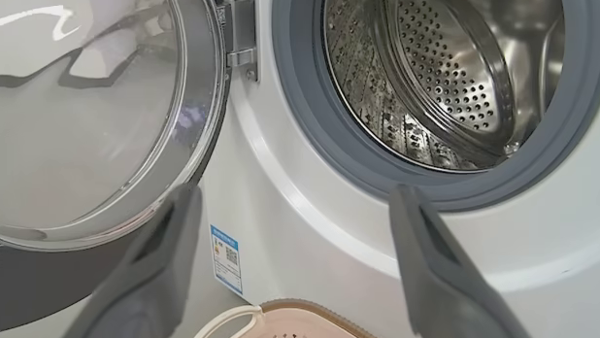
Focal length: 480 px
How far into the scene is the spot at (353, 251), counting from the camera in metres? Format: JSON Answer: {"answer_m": 0.577}
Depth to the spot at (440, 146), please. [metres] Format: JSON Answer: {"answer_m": 0.848}
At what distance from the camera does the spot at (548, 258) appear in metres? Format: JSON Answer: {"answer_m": 0.433}
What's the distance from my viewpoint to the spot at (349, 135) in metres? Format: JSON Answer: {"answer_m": 0.597}
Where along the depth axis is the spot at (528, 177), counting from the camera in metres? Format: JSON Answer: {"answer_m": 0.419}
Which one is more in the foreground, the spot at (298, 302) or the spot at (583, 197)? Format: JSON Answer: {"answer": "spot at (583, 197)"}
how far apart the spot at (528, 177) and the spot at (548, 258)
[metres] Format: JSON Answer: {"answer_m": 0.078}
